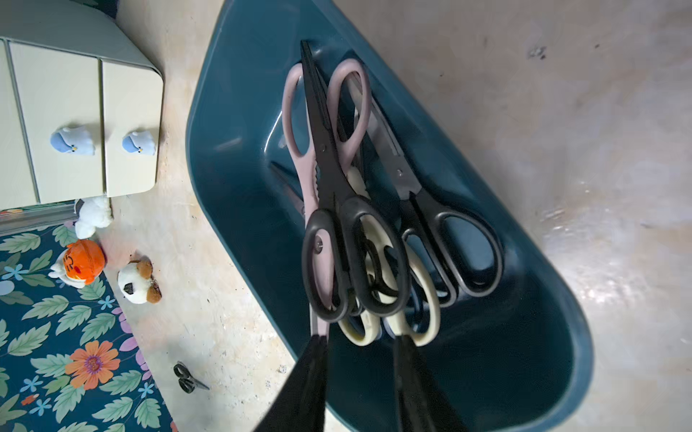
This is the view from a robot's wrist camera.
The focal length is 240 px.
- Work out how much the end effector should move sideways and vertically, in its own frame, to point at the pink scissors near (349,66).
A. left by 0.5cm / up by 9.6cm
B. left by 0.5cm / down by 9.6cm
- A
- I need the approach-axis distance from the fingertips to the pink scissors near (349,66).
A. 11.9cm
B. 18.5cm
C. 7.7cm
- A
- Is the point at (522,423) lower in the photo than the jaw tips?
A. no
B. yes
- B
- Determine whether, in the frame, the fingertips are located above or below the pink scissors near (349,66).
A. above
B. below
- B
